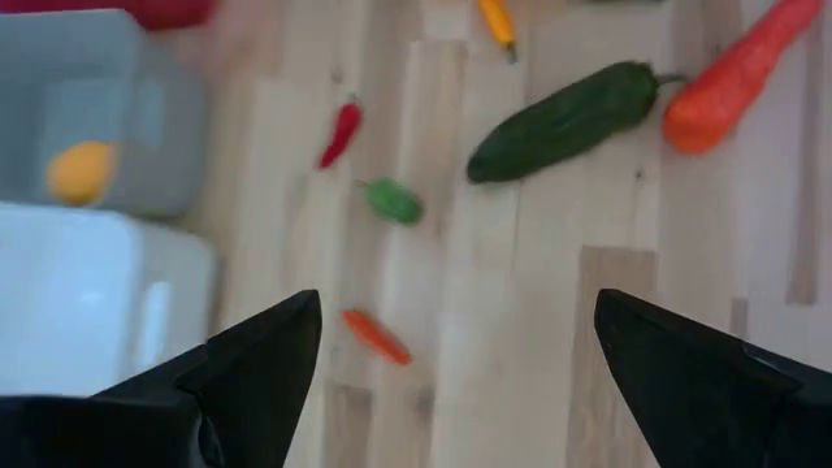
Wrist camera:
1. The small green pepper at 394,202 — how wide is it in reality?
2.5cm
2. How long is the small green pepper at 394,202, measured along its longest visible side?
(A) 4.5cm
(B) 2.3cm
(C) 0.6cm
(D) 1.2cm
A
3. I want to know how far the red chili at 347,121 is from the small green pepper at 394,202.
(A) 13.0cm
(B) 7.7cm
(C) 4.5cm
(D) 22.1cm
B
